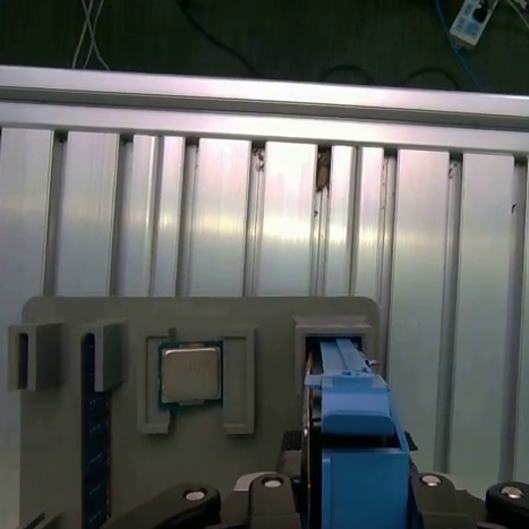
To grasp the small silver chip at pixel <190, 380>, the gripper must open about 3 cm.
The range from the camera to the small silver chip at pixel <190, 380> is 25 cm.
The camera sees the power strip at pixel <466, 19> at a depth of 112 cm.
